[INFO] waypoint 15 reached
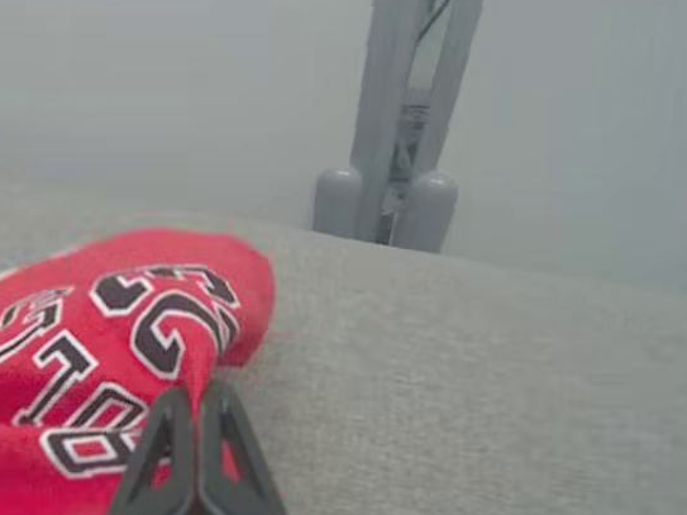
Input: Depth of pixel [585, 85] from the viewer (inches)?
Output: roughly 19.7 inches
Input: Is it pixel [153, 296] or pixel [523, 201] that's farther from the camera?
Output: pixel [523, 201]
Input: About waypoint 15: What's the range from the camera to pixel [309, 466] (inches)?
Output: roughly 7.1 inches
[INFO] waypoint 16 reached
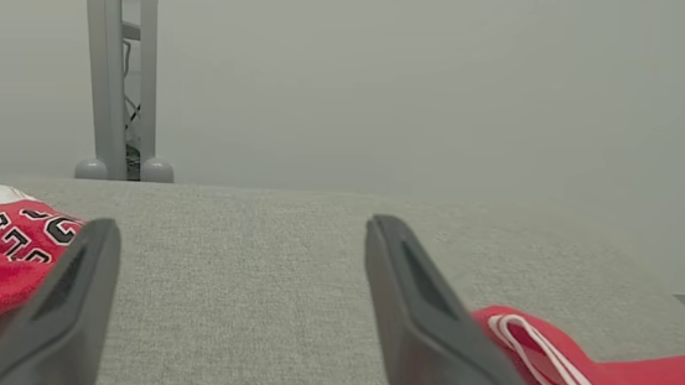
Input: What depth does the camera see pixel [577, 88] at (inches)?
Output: roughly 29.6 inches
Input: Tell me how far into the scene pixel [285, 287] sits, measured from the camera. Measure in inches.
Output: roughly 12.3 inches
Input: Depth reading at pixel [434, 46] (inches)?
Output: roughly 27.5 inches
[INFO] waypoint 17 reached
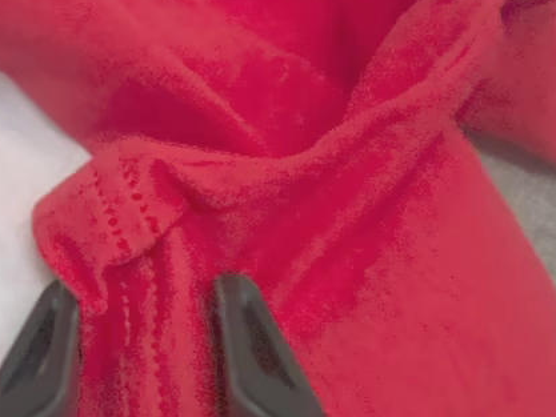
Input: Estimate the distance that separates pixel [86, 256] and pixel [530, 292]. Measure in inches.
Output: roughly 2.8 inches
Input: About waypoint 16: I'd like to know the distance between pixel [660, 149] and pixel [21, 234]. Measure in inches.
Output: roughly 30.2 inches
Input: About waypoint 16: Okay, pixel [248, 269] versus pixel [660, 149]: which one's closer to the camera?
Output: pixel [248, 269]
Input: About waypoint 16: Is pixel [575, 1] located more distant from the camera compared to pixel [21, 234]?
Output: yes
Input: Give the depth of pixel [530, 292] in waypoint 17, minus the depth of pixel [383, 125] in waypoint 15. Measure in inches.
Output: -16.1 inches
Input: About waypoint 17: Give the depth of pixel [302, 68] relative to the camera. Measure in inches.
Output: roughly 5.0 inches
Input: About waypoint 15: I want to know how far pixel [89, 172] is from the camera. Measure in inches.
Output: roughly 23.0 inches
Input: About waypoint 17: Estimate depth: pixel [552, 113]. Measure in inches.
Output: roughly 5.7 inches
